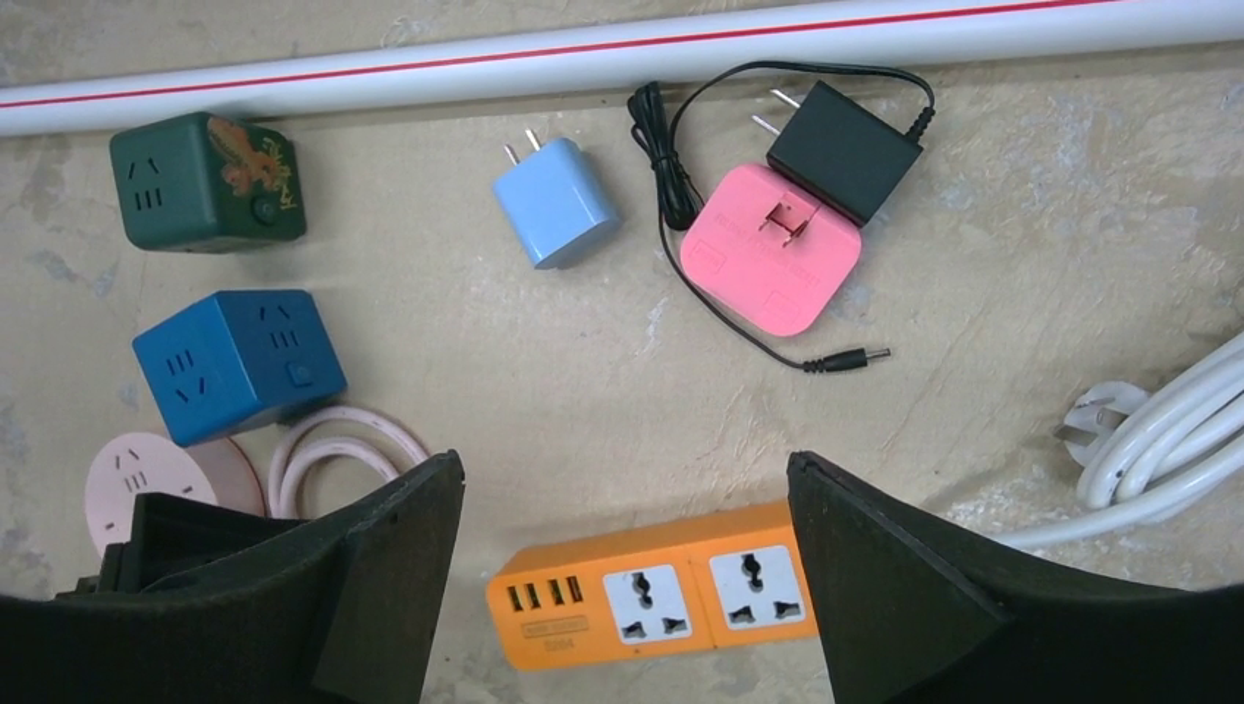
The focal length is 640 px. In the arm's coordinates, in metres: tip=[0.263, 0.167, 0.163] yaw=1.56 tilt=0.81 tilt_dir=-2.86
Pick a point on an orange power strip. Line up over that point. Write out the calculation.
Orange power strip: pixel (688, 585)
Going straight down, the gripper lands at: (722, 402)
Gap right in the image ~ -0.010 m
Gap up in the image ~ -0.077 m
Image right, in the arm's axes = (cos(yaw), sin(yaw)) = (cos(1.56), sin(1.56)) = (0.011, 1.000)
Image up, in the arm's axes = (-sin(yaw), cos(yaw)) = (-1.000, 0.011)
Move = gap right * image right + gap up * image up = -0.010 * (0.011, 1.000) + (-0.077) * (-1.000, 0.011) = (0.077, -0.011) m
Target = tip + move = (0.263, 0.167) + (0.077, -0.011) = (0.340, 0.156) m
Length of the move = sqrt(0.077**2 + (-0.011)**2) = 0.078 m
Already lined up (within 0.02 m)? 0.078 >= 0.02, so no
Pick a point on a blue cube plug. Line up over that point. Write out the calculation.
Blue cube plug: pixel (239, 365)
Going straight down, the gripper lands at: (722, 402)
Gap right in the image ~ -0.211 m
Gap up in the image ~ 0.016 m
Image right, in the arm's axes = (cos(yaw), sin(yaw)) = (cos(1.56), sin(1.56)) = (0.011, 1.000)
Image up, in the arm's axes = (-sin(yaw), cos(yaw)) = (-1.000, 0.011)
Move = gap right * image right + gap up * image up = -0.211 * (0.011, 1.000) + 0.016 * (-1.000, 0.011) = (-0.018, -0.211) m
Target = tip + move = (0.263, 0.167) + (-0.018, -0.211) = (0.245, -0.044) m
Length of the move = sqrt((-0.018)**2 + (-0.211)**2) = 0.212 m
Already lined up (within 0.02 m)? 0.212 >= 0.02, so no
